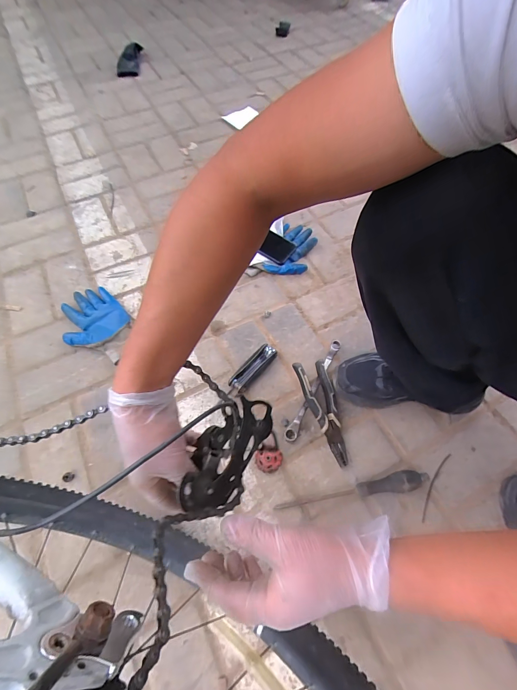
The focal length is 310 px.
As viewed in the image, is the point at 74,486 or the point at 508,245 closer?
the point at 508,245

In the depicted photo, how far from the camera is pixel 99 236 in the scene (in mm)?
800

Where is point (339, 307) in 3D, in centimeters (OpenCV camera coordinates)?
(18.2, -8.4, 69.8)

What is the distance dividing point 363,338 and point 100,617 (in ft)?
2.004

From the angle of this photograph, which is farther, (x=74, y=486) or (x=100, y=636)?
(x=74, y=486)

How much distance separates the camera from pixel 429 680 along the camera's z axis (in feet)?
1.402

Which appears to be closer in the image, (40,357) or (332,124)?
(332,124)

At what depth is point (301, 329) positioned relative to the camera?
2.211 ft

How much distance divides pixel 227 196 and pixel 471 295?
21.4cm

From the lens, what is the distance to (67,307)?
68.6 centimetres

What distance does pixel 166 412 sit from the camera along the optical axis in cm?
29.0

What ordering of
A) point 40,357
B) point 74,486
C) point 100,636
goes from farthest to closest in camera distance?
1. point 40,357
2. point 74,486
3. point 100,636

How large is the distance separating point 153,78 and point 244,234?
1246 mm

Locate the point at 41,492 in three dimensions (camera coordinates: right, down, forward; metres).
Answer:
(-0.290, 0.198, 0.416)

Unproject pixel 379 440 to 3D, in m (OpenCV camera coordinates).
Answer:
(0.219, 0.173, 0.562)

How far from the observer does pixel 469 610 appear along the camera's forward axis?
21.7 centimetres

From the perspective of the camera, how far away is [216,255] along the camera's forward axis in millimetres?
268

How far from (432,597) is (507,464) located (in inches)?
17.41

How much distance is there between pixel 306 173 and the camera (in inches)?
9.35

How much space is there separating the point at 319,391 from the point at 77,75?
1.402 meters

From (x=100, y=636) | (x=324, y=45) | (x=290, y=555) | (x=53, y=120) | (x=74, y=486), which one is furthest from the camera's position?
(x=324, y=45)

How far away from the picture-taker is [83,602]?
0.450 metres

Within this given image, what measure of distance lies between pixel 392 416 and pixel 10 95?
63.24 inches
